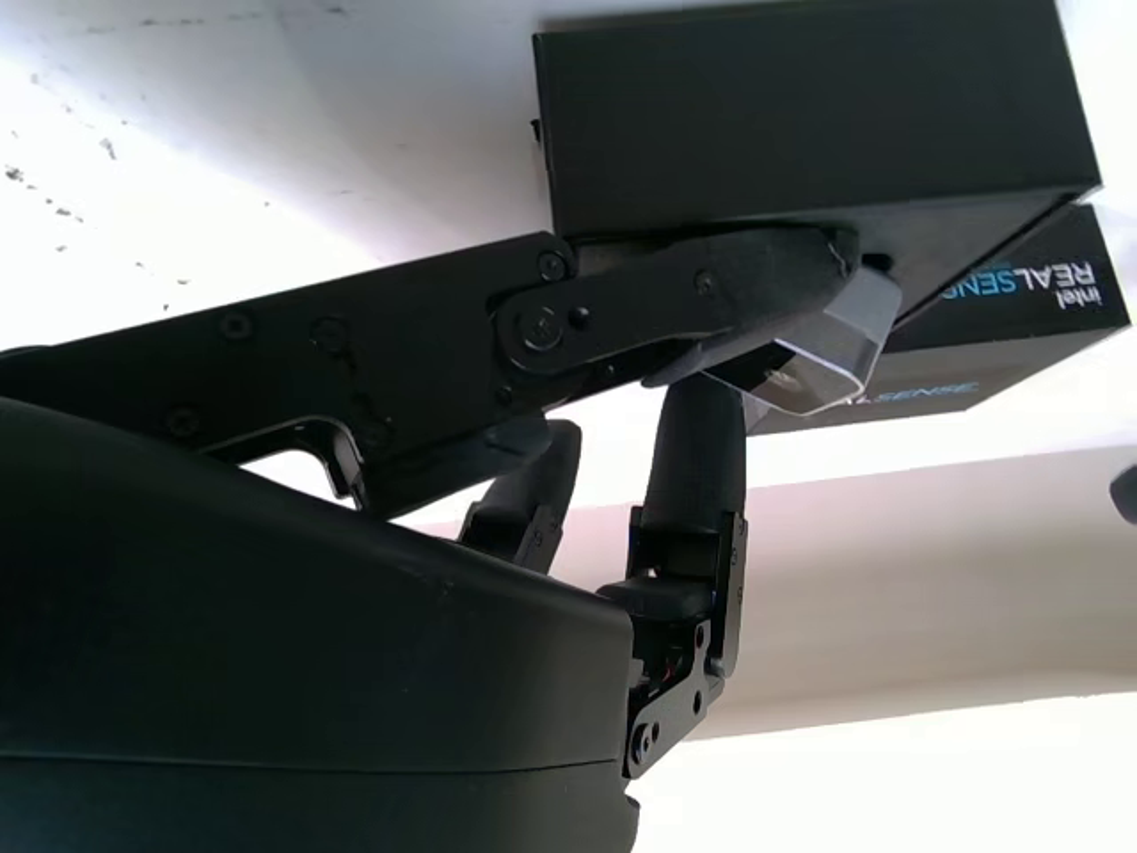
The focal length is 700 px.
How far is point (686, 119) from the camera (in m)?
0.108
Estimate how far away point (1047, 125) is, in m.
0.107
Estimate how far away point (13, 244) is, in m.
0.162
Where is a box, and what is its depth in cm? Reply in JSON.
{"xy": [798, 123], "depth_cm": 10.7}
